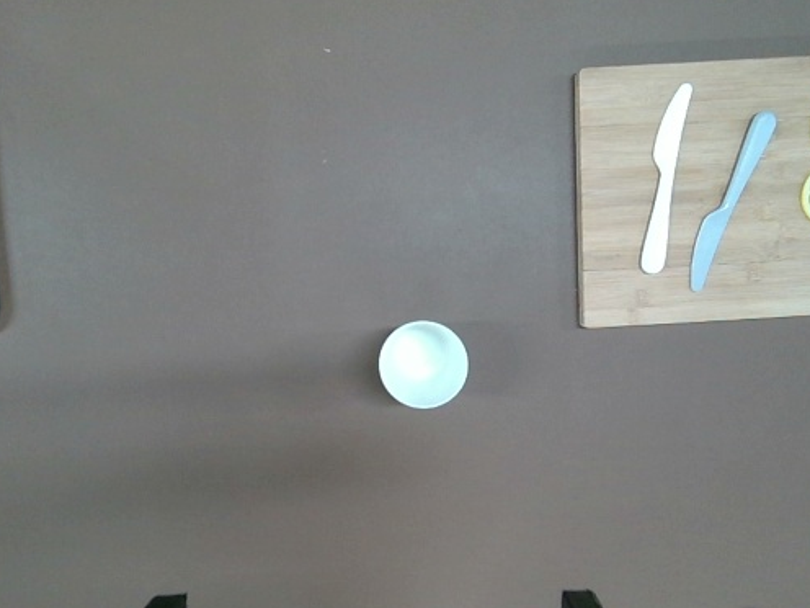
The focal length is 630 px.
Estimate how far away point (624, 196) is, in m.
0.601
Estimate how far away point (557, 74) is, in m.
0.589
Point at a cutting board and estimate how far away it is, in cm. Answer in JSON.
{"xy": [781, 267], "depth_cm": 61.6}
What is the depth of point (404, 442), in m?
0.641
